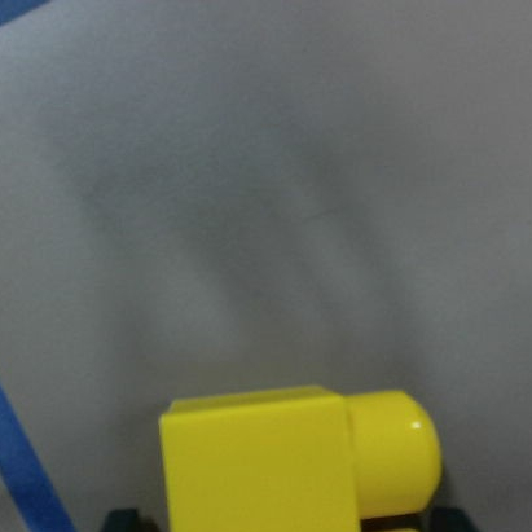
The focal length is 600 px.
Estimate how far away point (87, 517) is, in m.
0.16
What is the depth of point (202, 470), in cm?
12.8
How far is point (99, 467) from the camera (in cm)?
15.6
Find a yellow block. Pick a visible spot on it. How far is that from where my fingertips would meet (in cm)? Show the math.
Where the fingertips would meet: pixel (289, 528), depth: about 16.0 cm
Yellow block: pixel (275, 473), depth: about 12.8 cm
Forward = object depth - fingertip depth = 12.8 - 16.0 = -3.2 cm
Right of the fingertips: about -0.6 cm
Down from the fingertips: about -2.3 cm
Distance = sqrt(forward^2 + right^2 + down^2) = sqrt((-3.2)^2 + (-0.6)^2 + (-2.3)^2) = 4.0 cm
